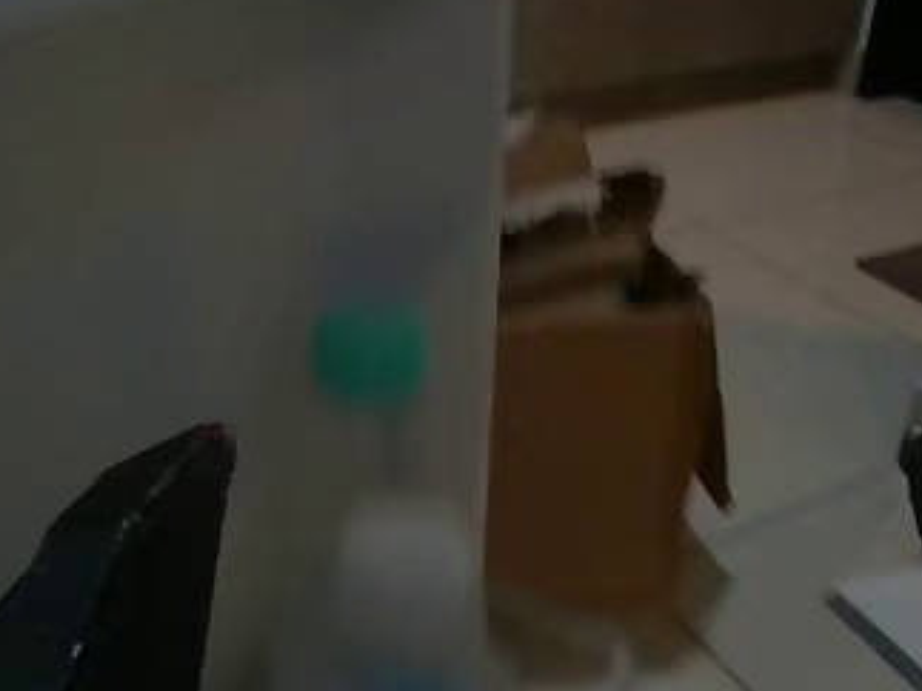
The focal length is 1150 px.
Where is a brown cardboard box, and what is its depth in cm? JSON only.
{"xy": [606, 355], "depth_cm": 84.7}
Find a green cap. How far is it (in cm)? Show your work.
Pixel: (369, 349)
Opposite edges: (315, 358), (426, 358)
Size in pixels = 426 - 315 = 111 px
Real size ≈ 2.9 cm
Depth = focal length * real size / size in pixels = 1150 * 2.9 / 111 = 30.0 cm
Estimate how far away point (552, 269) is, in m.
0.897
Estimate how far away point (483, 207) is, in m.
0.323
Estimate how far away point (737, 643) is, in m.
0.974
